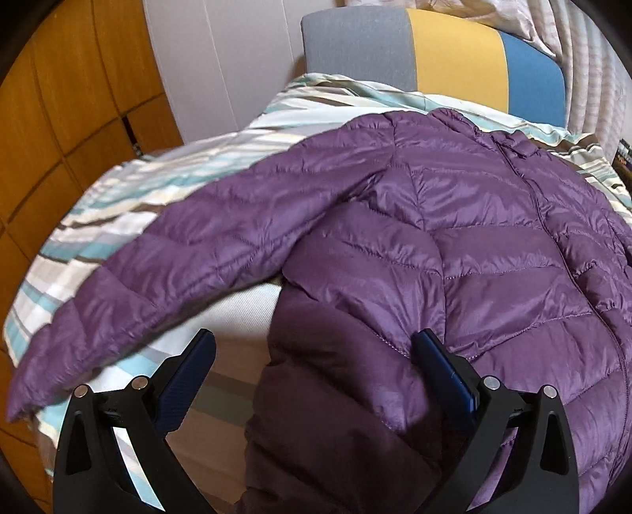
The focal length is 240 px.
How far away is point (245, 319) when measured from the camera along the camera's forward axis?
0.475 feet

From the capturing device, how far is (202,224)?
0.176 metres

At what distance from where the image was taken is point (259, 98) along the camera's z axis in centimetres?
103.5

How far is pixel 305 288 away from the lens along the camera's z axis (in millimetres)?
125

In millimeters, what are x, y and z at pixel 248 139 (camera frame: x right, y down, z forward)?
(-107, -194, 332)

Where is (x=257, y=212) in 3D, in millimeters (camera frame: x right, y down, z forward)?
(-40, -35, 157)

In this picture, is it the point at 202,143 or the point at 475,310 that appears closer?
the point at 475,310

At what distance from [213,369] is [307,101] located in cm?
61.4

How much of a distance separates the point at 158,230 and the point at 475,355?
0.252m

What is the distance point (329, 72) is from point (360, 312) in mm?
876

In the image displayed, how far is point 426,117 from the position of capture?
0.856 ft

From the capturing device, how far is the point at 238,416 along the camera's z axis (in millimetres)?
108

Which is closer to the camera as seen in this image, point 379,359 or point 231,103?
point 379,359

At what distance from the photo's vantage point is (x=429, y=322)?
0.105m

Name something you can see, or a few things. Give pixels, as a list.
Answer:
- orange wooden wardrobe (59, 118)

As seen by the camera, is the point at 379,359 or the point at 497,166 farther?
the point at 497,166

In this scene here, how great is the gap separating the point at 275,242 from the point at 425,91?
0.860 meters

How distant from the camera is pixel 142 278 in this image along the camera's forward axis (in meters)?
0.141
